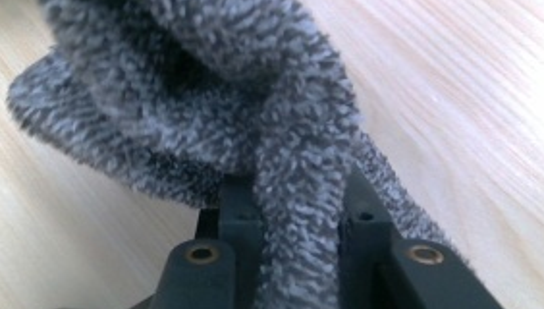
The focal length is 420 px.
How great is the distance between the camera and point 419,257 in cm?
7.4

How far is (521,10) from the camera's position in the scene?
208 millimetres

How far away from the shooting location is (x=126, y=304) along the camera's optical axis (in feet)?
0.45

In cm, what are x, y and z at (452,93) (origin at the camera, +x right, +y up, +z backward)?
(7.8, 2.6, -18.6)

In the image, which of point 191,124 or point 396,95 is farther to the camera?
point 396,95

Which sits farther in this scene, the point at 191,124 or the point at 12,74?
the point at 12,74

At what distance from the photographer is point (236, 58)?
0.266ft

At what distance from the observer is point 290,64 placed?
7.9 cm

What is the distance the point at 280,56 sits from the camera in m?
0.08

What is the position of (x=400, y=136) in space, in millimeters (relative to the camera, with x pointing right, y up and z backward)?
(52, 7, -175)

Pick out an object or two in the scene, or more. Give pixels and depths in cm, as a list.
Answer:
- grey fluffy cloth (180, 66): 9.1 cm

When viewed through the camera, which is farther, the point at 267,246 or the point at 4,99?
the point at 4,99

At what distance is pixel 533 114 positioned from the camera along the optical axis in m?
0.19

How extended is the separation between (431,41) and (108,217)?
6.20 inches

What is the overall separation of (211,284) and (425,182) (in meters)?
0.13

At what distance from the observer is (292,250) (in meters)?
0.08

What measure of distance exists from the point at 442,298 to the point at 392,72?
0.14 m

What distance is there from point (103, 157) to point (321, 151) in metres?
0.05
